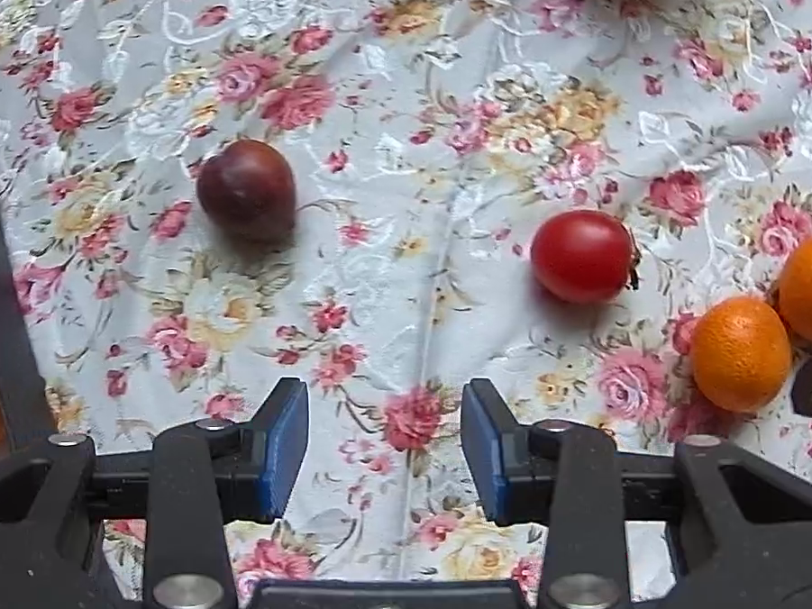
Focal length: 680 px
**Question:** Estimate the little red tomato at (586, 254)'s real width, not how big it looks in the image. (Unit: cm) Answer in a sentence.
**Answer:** I'd say 3.7cm.

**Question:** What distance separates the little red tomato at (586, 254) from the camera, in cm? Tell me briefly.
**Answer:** Around 22.0cm.

